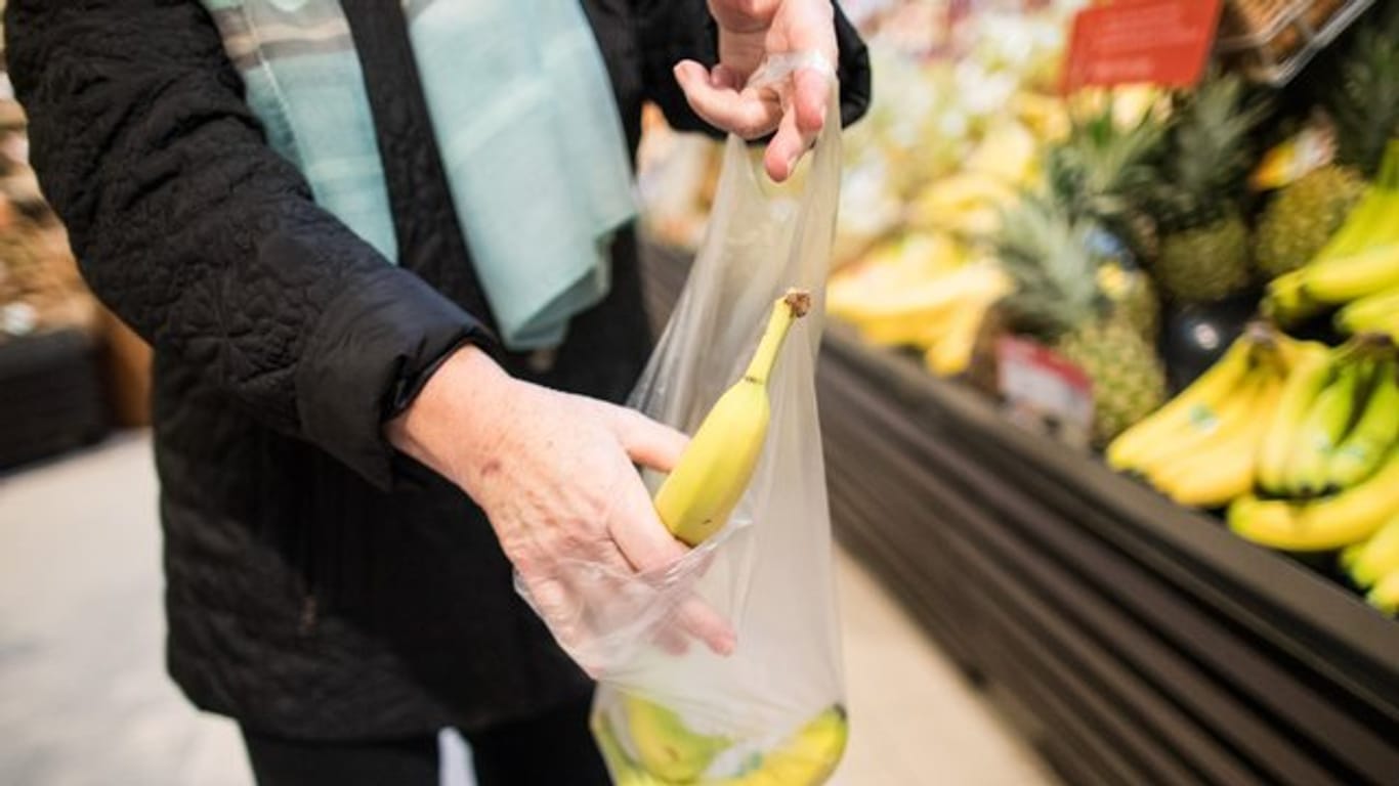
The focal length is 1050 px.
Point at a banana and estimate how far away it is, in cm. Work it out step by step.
Position in the image: (728, 439)
Edge pixels: (677, 537), (801, 291)
Apparent size = sqrt((801 - 677)**2 + (537 - 291)**2) = 275 px
True size ~ 11.3 cm
Distance = focal length * true size / apparent size = 1050 * 11.3 / 275 = 43.1 cm
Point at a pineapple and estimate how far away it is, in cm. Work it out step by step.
Position in the image: (1076, 315)
Edge pixels: (1017, 209), (1140, 419)
Apparent size = sqrt((1140 - 1017)**2 + (419 - 209)**2) = 243 px
True size ~ 27.9 cm
Distance = focal length * true size / apparent size = 1050 * 27.9 / 243 = 120.6 cm
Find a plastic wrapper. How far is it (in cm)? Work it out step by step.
Position in the image: (765, 526)
Edge pixels: (704, 778), (794, 56)
Apparent size = sqrt((794 - 704)**2 + (778 - 56)**2) = 728 px
True size ~ 39.4 cm
Distance = focal length * true size / apparent size = 1050 * 39.4 / 728 = 56.8 cm
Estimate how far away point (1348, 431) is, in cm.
87.2
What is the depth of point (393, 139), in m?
0.563
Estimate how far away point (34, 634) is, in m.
1.731
